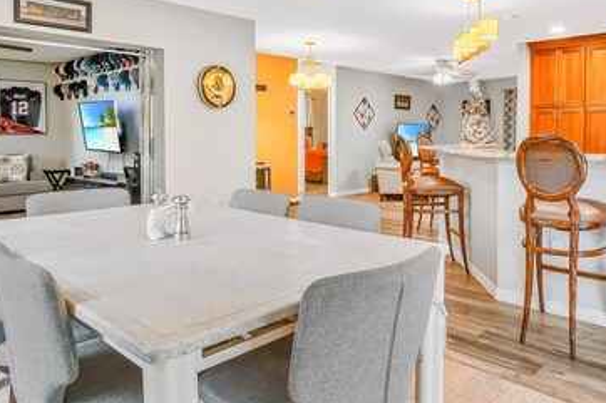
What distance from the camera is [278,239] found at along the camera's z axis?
1.82m

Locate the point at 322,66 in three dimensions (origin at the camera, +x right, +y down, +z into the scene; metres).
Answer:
(0.37, -2.48, 8.47)

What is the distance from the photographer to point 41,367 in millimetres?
1266

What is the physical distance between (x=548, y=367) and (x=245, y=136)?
381cm

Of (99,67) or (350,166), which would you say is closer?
(99,67)

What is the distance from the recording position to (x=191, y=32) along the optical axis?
15.6ft

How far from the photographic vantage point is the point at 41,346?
124 centimetres

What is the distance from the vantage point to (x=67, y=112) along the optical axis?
8.54 metres

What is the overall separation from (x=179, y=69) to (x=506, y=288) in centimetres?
354

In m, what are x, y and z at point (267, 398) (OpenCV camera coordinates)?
(-0.08, 0.49, 1.29)

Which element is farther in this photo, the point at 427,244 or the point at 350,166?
the point at 350,166

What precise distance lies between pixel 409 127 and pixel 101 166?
6055mm

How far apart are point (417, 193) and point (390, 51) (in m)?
3.68

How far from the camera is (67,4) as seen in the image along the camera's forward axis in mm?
4006

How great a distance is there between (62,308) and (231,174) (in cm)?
412

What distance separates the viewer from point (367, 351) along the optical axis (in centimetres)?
109

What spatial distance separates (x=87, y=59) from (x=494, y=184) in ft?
19.8

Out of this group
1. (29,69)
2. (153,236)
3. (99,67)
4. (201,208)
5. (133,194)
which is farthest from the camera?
(29,69)

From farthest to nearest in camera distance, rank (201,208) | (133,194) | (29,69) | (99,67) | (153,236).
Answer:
1. (29,69)
2. (99,67)
3. (133,194)
4. (201,208)
5. (153,236)

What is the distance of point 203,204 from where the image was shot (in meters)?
2.68

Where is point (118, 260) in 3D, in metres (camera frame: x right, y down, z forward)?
(-0.57, 0.17, 1.62)

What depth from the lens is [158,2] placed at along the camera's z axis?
4.50 m

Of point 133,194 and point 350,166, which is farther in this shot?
point 350,166
